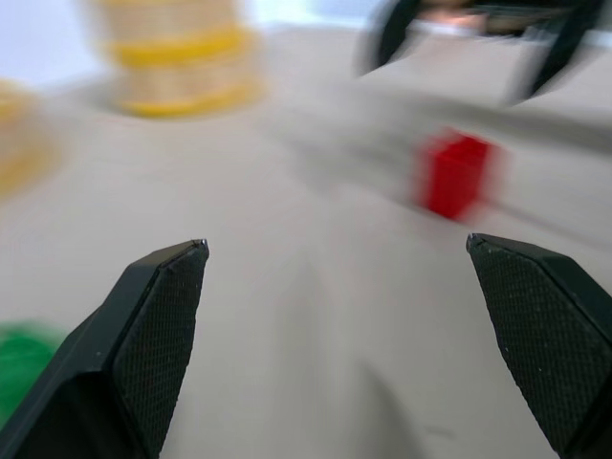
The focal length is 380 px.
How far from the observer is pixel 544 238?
204 mm

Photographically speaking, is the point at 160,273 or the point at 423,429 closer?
the point at 160,273

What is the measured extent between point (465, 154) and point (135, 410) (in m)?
0.204

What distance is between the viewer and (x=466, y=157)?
0.688ft

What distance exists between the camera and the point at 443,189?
0.720 feet

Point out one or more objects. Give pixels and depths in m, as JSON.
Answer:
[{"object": "red cube", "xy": [455, 174], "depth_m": 0.208}]

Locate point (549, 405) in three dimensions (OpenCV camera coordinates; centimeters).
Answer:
(4.5, 3.2, 6.9)

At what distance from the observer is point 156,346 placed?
0.223 ft

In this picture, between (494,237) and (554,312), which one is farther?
(494,237)

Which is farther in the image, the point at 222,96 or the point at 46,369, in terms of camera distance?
the point at 222,96

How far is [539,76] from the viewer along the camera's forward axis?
20.1cm

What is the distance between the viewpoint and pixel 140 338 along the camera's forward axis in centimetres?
6.3

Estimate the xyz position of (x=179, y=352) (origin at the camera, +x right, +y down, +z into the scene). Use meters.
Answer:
(-0.026, 0.025, 0.078)

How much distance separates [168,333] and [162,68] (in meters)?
0.382

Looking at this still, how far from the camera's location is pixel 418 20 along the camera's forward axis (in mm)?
218

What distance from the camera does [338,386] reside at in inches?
5.81

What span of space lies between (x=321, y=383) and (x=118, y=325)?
0.345ft
